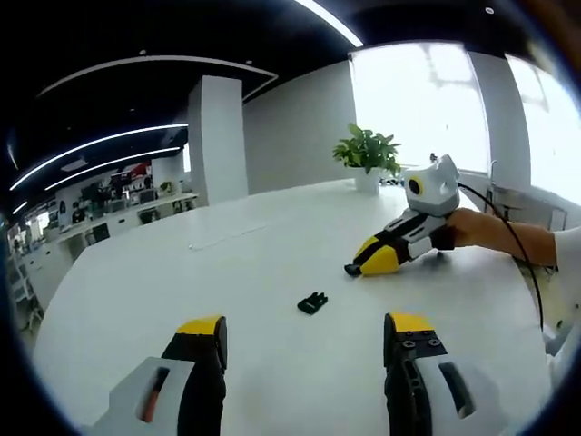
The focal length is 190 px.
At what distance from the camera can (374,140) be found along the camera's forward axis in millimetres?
880

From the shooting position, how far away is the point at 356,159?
88.4 cm

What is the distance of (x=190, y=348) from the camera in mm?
65

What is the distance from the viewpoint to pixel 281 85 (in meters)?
2.753

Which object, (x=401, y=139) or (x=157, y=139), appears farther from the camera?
(x=157, y=139)

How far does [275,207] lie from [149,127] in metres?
4.922

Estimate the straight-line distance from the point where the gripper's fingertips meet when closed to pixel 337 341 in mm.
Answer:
59

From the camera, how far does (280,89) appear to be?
280.7 cm

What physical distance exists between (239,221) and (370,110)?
247.4 cm

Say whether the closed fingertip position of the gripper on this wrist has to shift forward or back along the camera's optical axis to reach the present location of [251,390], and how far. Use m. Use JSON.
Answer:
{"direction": "back", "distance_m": 0.027}

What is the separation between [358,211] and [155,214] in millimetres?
3720

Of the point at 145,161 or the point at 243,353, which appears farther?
the point at 145,161

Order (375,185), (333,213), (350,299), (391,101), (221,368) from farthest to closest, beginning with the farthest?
(391,101) > (375,185) > (333,213) > (350,299) > (221,368)

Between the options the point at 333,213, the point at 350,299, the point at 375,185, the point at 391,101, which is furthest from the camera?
the point at 391,101

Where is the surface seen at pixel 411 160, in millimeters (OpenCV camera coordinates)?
(1415, -861, 2003)

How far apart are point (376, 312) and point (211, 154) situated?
311.8cm

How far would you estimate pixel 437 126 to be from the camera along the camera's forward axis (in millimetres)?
1634

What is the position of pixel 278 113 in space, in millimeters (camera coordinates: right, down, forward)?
(-363, -2066, 2978)

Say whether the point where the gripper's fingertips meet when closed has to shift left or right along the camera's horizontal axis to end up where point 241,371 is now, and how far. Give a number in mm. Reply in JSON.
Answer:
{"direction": "left", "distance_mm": 41}

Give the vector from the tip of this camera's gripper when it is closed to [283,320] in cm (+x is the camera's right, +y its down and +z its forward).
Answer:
(-1.2, 3.9, 5.1)

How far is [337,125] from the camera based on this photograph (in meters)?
2.400

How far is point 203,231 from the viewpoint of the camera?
489 millimetres

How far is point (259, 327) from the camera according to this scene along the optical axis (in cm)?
16.6

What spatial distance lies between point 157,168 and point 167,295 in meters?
5.499

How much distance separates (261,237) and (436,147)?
2.416m

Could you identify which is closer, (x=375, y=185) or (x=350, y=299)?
(x=350, y=299)

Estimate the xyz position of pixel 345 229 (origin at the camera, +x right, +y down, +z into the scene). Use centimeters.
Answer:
(10.2, 0.1, 41.3)
